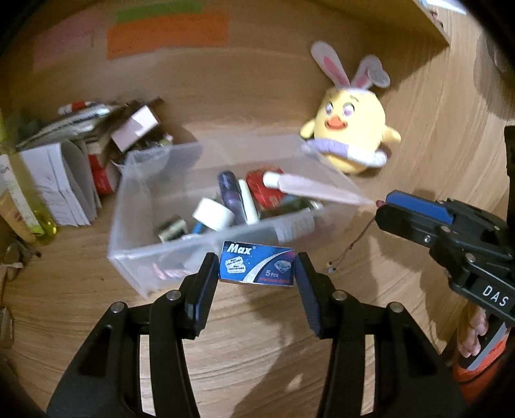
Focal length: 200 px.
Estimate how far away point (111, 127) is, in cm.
21.2
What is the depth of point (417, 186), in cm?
29.4
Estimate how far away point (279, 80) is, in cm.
32.9
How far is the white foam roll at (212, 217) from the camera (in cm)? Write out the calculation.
Physical size ~ 2.8 cm
Opposite edges: (208, 227), (220, 204)
Apparent size = sqrt((220 - 208)**2 + (227 - 204)**2) = 26 px
Depth = focal length * physical size / apparent size = 200 * 2.8 / 26 = 21.5 cm
